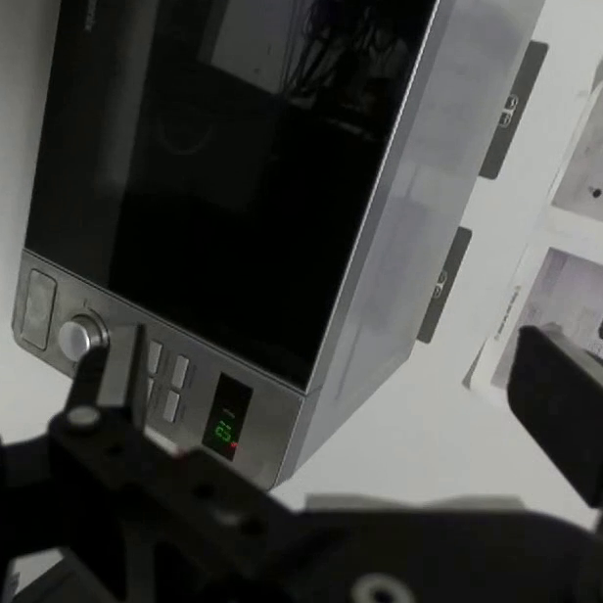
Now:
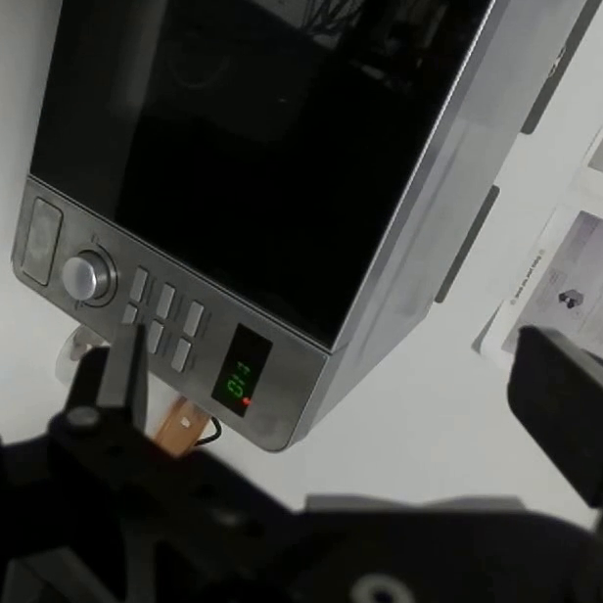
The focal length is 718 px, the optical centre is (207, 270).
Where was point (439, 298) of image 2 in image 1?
[422, 337]
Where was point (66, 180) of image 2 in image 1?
[58, 252]
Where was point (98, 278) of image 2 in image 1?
[91, 339]
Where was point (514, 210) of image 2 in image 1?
[487, 250]
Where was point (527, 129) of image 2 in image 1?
[488, 174]
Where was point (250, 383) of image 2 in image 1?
[235, 428]
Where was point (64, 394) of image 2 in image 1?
hidden
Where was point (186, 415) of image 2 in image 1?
hidden
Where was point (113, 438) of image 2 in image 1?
on the gripper
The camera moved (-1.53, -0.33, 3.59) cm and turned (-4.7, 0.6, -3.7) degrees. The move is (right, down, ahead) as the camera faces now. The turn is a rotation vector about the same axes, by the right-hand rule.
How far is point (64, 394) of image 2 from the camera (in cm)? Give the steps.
Match in image 1: hidden, so can't triangulate
Estimated depth ≈ 65.3 cm
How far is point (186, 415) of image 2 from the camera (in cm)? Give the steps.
Match in image 1: hidden, so can't triangulate
Estimated depth ≈ 59.2 cm
